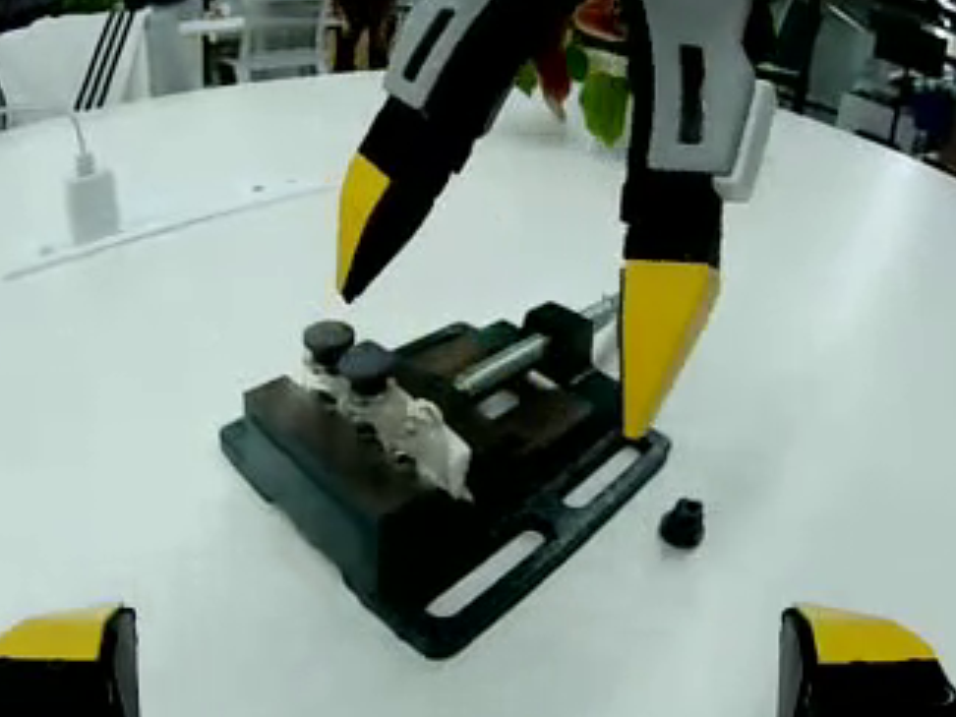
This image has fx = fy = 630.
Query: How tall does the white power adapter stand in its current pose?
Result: Around 2.4 inches.
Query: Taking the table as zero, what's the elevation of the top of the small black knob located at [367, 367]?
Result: Around 2.6 inches.
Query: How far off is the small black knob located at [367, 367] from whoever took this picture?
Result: Around 7.9 inches.
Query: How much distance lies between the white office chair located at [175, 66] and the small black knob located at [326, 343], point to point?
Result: Around 43.2 inches.
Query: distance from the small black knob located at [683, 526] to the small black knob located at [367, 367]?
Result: Around 5.3 inches.
